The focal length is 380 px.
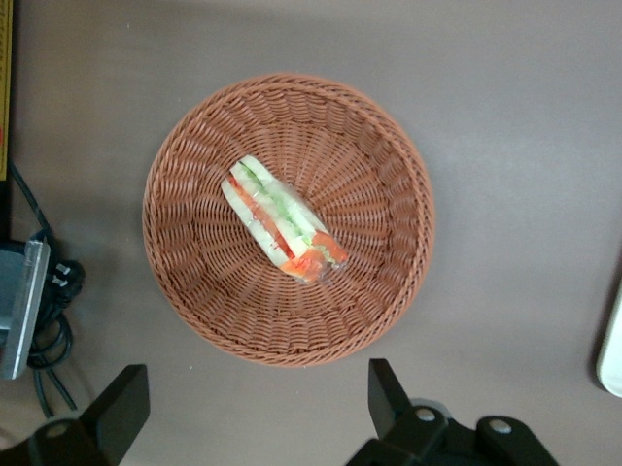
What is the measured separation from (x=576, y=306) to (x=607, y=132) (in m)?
0.191

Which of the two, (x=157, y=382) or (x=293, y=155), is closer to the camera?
(x=293, y=155)

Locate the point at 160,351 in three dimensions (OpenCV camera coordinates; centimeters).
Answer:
(-18.9, 14.1, 46.4)

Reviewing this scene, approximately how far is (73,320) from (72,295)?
4.0 cm

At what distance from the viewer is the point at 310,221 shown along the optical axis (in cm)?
31.7

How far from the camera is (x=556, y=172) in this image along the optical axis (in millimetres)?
404

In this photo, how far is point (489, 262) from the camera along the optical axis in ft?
1.386

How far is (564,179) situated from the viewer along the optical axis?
40.4 cm

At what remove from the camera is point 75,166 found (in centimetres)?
43.6

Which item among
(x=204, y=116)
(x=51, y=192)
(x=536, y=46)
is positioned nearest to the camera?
(x=204, y=116)

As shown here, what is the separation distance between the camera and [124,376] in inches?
5.20

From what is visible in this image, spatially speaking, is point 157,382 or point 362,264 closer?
point 362,264

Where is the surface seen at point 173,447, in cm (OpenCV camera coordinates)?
(-18.1, 27.0, 48.3)

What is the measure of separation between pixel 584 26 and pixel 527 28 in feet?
0.182

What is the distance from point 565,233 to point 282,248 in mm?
320

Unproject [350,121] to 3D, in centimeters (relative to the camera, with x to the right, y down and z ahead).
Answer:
(3.6, -11.5, 37.2)

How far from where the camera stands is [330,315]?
423 millimetres

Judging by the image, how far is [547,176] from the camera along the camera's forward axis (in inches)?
15.94

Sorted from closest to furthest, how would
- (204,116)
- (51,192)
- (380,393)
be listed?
(380,393) → (204,116) → (51,192)

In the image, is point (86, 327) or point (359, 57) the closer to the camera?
point (359, 57)

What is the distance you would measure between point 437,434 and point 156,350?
440mm

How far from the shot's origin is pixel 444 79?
0.397 meters

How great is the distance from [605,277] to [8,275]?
645 mm
